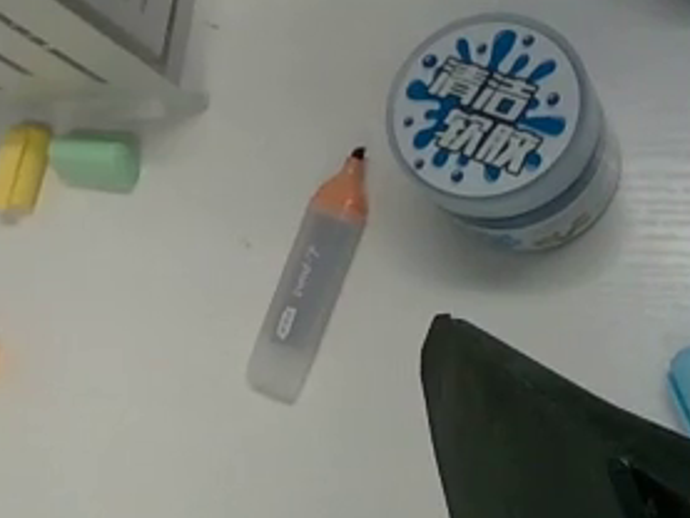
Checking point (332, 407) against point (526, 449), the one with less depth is point (526, 449).
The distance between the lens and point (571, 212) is 0.345 meters.
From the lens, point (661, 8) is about 0.378 meters away.
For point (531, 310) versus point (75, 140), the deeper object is point (75, 140).
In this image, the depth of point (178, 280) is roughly 0.428 meters.
